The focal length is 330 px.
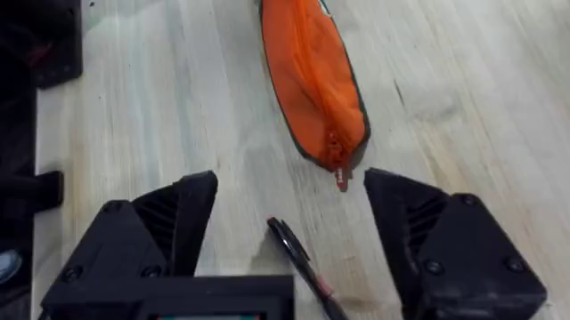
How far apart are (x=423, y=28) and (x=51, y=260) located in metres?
0.494

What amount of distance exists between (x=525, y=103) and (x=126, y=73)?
460mm

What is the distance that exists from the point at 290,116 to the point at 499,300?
0.803ft

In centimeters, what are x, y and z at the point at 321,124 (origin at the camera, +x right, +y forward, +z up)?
(2.8, 28.3, 2.7)

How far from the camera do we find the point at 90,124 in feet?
1.360

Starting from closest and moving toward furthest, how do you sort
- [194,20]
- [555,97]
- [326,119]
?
[326,119]
[555,97]
[194,20]

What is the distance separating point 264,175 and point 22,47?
399 mm

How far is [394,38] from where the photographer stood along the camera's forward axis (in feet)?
1.199

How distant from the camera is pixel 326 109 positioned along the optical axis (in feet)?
0.899

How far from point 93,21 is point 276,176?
0.365 meters

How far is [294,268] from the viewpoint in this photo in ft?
1.030

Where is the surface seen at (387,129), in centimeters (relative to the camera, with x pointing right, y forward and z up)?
(10.2, 33.6, 2.7)

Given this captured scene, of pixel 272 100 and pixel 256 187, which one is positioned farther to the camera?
pixel 272 100

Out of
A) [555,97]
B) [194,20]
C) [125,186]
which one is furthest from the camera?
[194,20]

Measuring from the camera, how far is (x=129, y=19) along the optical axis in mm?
455

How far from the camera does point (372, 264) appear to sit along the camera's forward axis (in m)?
0.301

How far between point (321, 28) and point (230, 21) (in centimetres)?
16.7

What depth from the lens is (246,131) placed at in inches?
14.50

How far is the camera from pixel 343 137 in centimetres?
28.2

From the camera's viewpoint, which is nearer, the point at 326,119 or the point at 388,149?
the point at 326,119

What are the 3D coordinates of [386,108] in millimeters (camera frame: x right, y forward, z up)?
(103, 343, 49)

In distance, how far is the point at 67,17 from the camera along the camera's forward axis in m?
0.452
